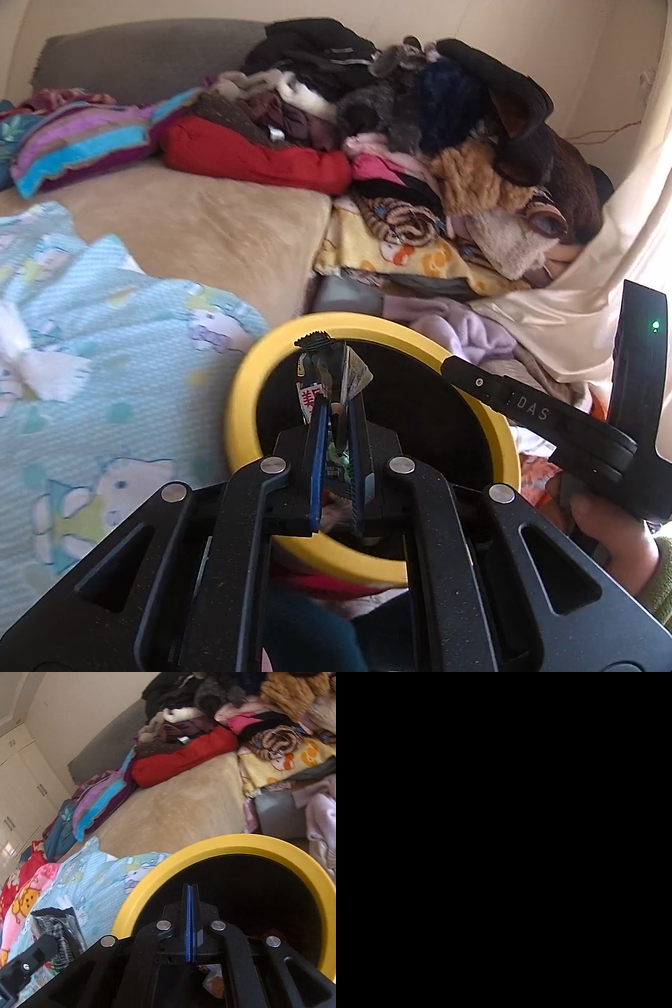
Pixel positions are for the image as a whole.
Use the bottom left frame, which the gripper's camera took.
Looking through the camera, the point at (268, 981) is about 1.8 in away.
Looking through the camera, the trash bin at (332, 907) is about 3.7 in away.
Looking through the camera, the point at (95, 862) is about 16.7 in away.
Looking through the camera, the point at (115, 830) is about 24.7 in away.
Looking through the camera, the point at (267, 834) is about 26.6 in away.
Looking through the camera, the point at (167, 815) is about 18.5 in away.
